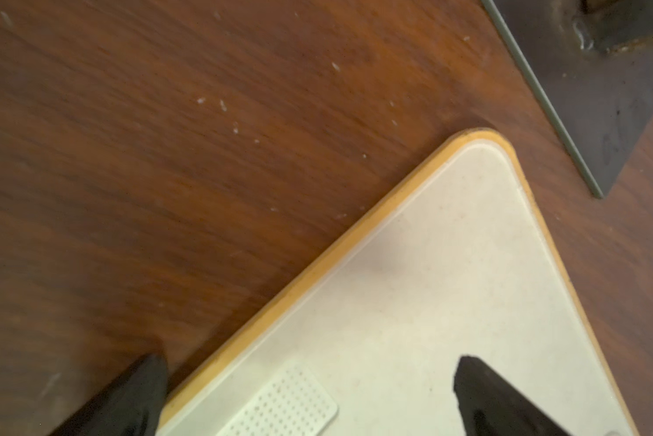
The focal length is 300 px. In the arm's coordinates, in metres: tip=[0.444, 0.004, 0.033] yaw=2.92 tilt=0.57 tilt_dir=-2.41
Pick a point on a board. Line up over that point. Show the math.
Board: pixel (441, 280)
Spot straight below the gripper: (295, 338)
Error right in the picture ≈ 0.066 m
Error up in the picture ≈ 0.013 m
Picture right, in the arm's axes = (cos(yaw), sin(yaw)) = (cos(2.92), sin(2.92)) = (-0.976, 0.220)
Picture up, in the arm's axes = (-sin(yaw), cos(yaw)) = (-0.220, -0.976)
Move = error right * picture right + error up * picture up = 0.066 * (-0.976, 0.220) + 0.013 * (-0.220, -0.976) = (-0.067, 0.002) m
New position = tip + move = (0.444, 0.004) + (-0.067, 0.002) = (0.377, 0.006) m
Length of the move = sqrt((-0.067)^2 + 0.002^2) = 0.067 m
Lined up before moving (within 0.02 m)? 0.067 >= 0.02, so no
